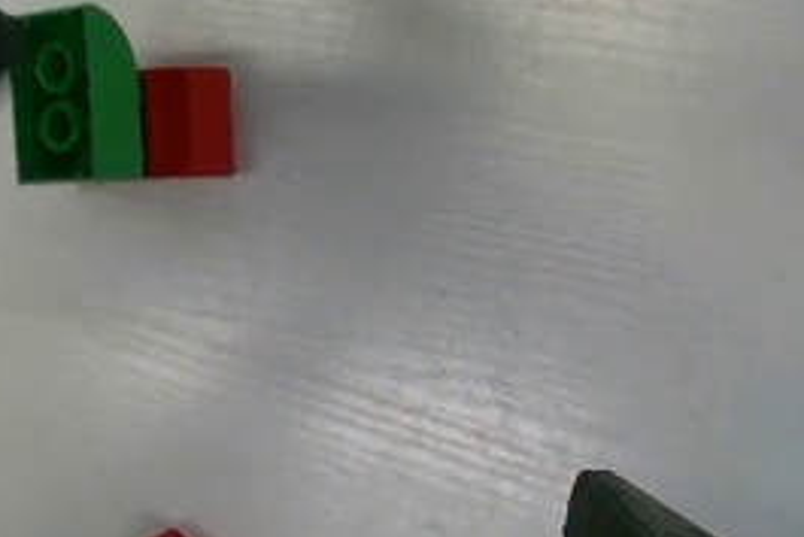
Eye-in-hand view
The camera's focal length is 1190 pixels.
In the real world, how wide is the small green plastic brick, in centimeters?
About 3.6 cm
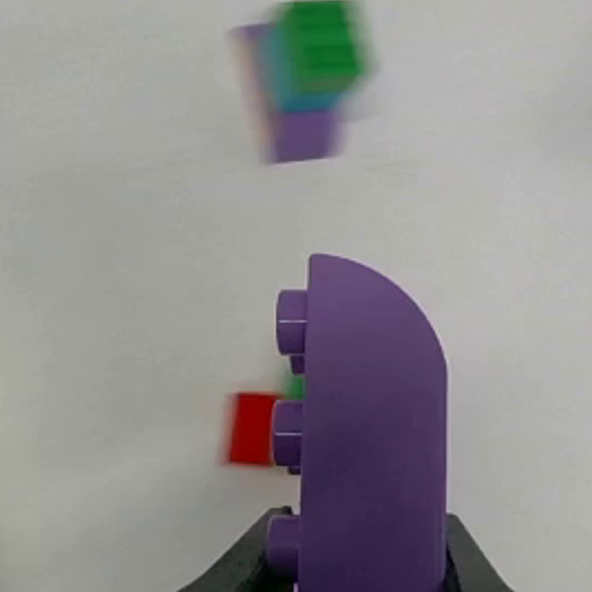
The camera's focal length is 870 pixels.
In the real world, how wide is the green lego at pixel (x=319, y=29), in centimeters?
About 2.9 cm
